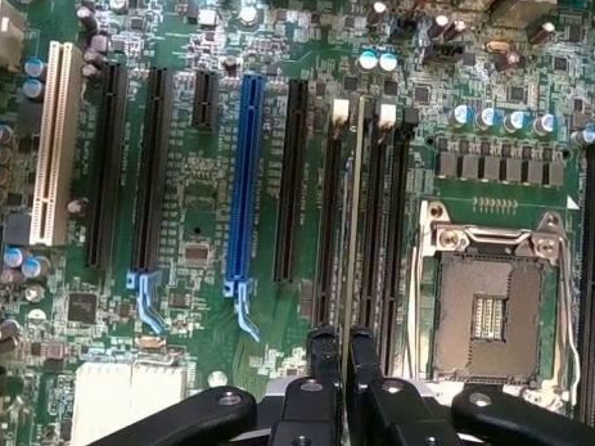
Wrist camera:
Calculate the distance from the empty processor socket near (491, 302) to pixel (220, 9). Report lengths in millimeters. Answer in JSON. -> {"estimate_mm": 183}
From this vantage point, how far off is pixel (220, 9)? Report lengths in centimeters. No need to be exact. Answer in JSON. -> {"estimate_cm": 23}
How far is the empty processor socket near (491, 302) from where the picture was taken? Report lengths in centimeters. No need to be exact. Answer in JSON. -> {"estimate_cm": 23}
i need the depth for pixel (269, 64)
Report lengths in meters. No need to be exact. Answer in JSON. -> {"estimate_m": 0.23}
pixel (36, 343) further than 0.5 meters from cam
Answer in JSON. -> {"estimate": false}
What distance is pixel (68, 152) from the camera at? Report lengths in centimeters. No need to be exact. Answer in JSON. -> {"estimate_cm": 22}
